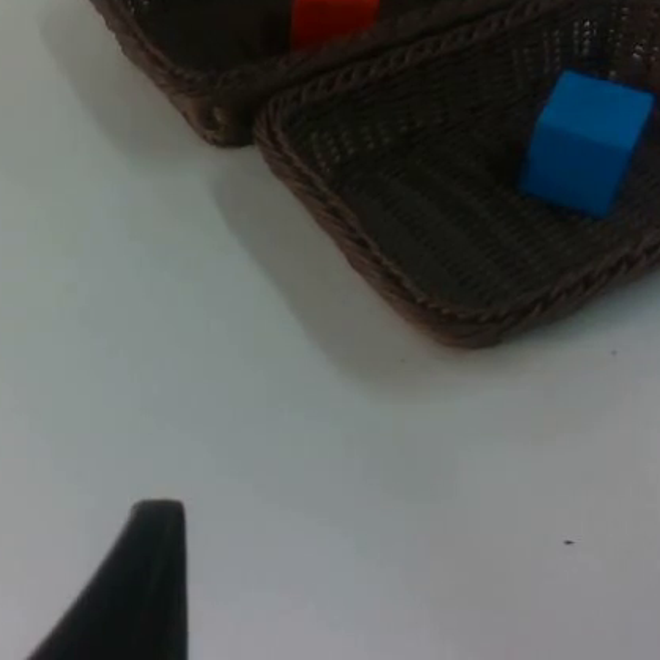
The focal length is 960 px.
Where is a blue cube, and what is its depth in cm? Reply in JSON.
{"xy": [593, 117], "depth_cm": 50.5}
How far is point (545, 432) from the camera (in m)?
0.46
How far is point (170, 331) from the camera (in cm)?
50.6
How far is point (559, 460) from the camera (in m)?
0.45
